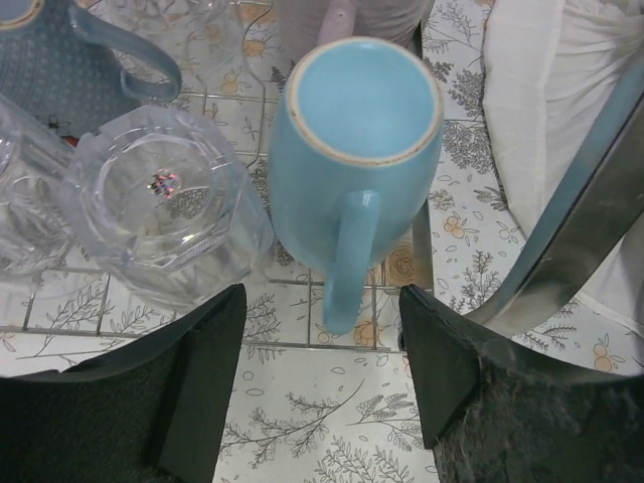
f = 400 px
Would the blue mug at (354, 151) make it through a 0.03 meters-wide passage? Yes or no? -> No.
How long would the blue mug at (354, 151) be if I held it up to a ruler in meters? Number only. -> 0.111
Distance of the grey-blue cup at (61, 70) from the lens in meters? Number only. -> 0.184
